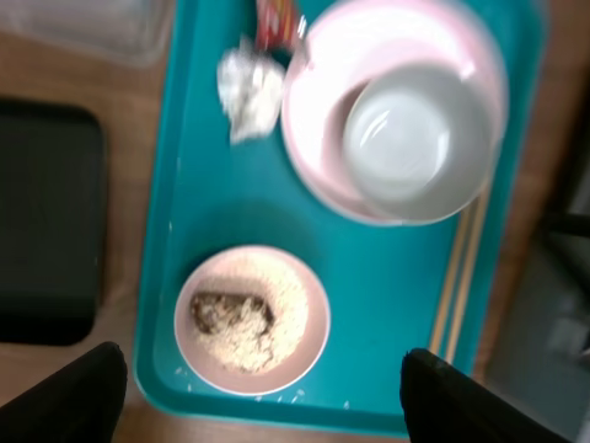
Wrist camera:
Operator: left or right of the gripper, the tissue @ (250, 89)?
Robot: left
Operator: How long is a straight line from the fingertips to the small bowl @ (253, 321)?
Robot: 0.238 m
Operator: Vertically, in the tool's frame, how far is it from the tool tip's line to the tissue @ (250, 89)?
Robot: 0.031 m up
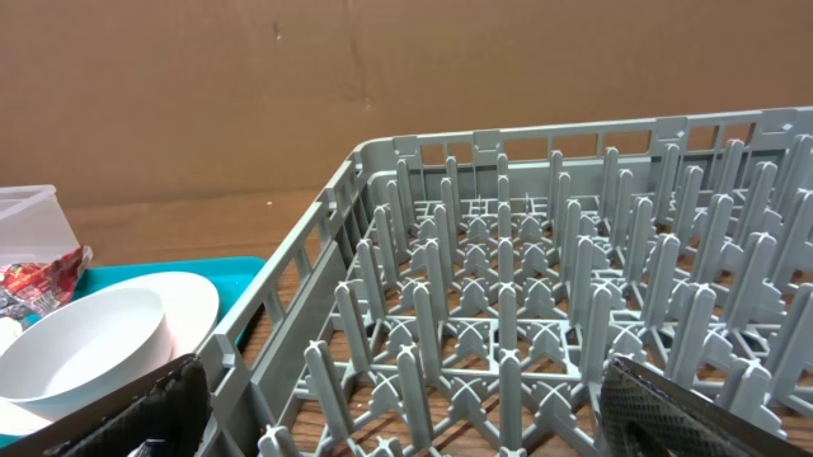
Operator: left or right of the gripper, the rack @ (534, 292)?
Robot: right
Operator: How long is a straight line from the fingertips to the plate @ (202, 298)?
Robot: 0.362 m
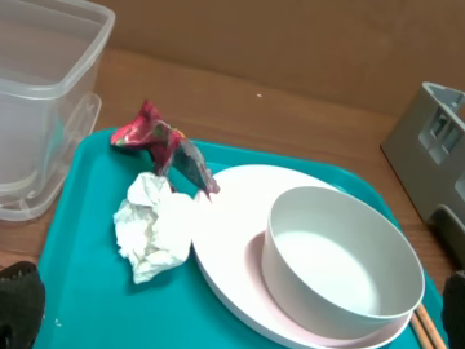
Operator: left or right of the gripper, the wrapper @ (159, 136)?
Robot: left
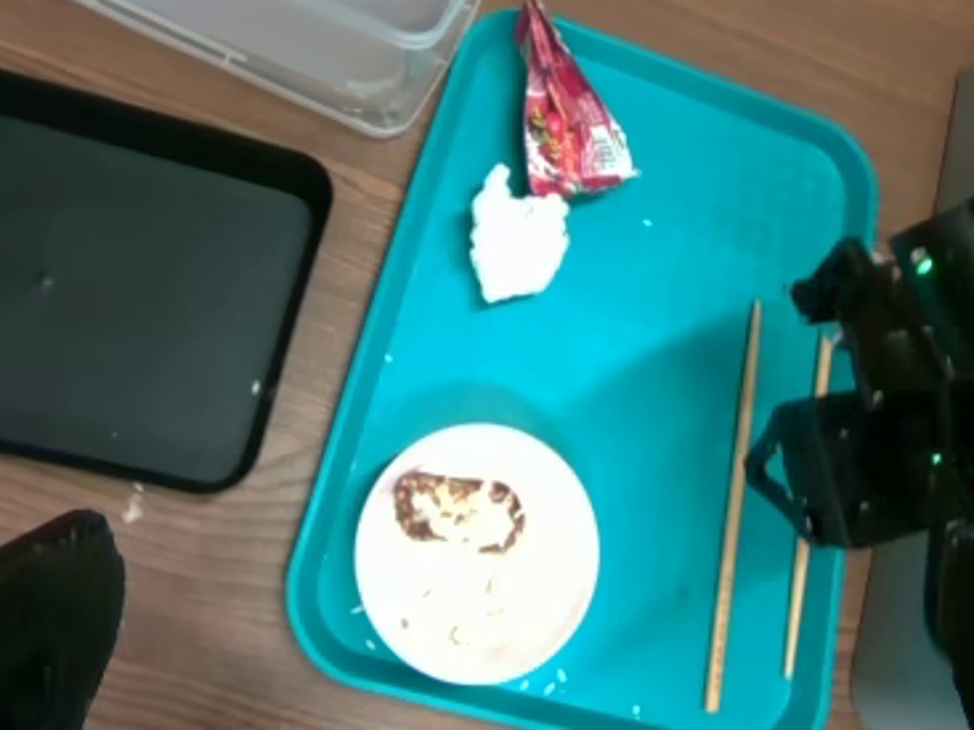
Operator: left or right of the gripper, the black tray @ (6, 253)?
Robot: left
